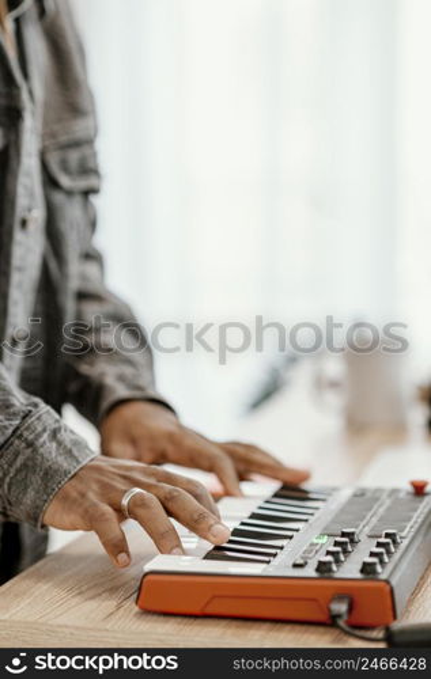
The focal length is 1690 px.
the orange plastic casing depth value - 1.3 metres
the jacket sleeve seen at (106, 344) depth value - 1.8 metres
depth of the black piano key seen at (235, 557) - 1.3 metres
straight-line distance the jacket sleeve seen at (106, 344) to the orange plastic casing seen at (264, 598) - 0.6 metres
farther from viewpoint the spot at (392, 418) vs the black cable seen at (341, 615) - The spot at (392, 418)
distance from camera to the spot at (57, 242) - 1.8 metres
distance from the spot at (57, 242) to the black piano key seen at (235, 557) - 0.6 metres
